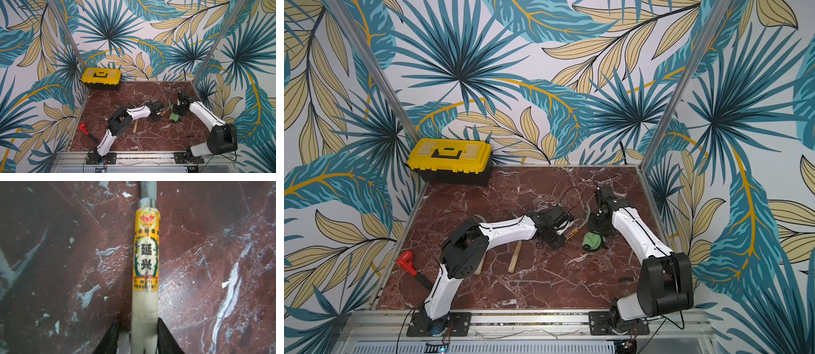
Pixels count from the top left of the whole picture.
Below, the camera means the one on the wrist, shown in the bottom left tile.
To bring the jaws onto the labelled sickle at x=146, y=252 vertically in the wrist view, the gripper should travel 6.2cm up.
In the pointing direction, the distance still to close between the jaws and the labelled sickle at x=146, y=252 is 1.3cm.
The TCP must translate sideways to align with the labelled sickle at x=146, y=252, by 0.7cm to the right.
